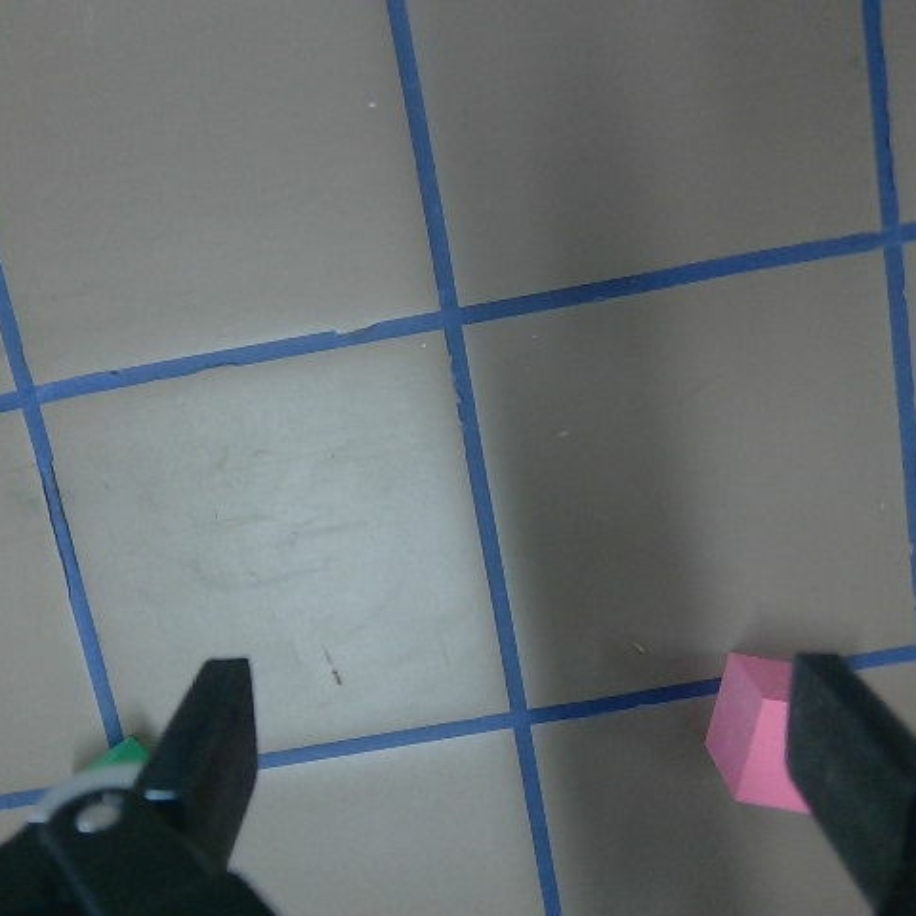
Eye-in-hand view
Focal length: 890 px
- State the distance between the gripper fingertips and the pink cube. Give it in meters. A rough figure will do.
- approx. 0.35 m
